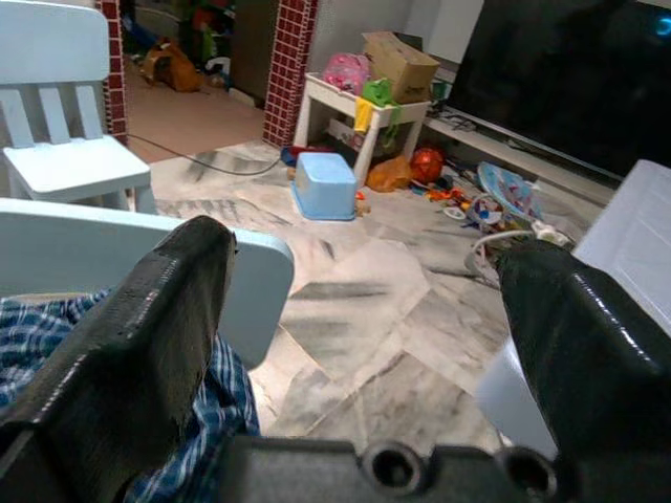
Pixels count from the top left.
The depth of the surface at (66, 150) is 44 in.
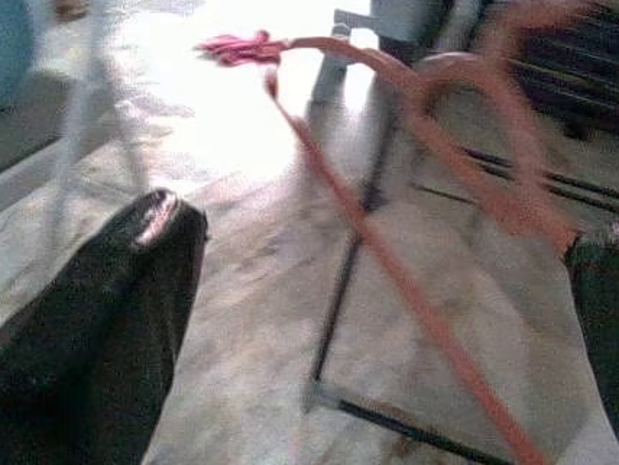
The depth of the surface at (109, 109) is 28 in.
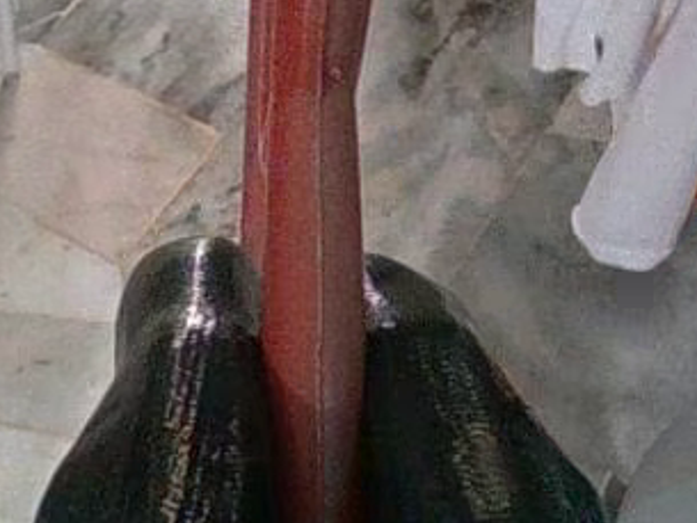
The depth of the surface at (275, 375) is 3 in.
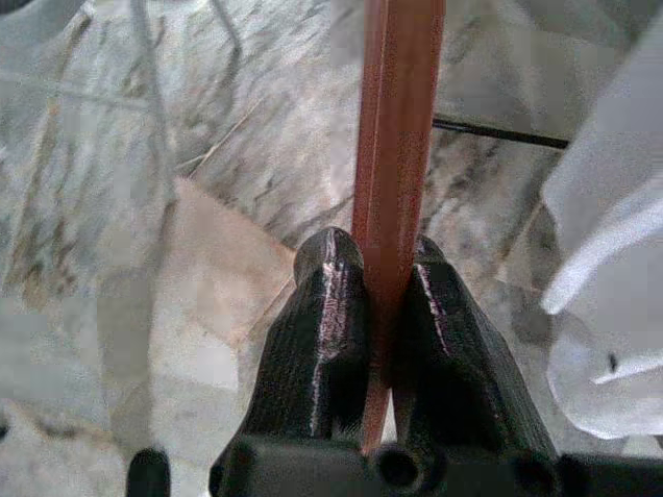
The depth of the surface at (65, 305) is 29 in.
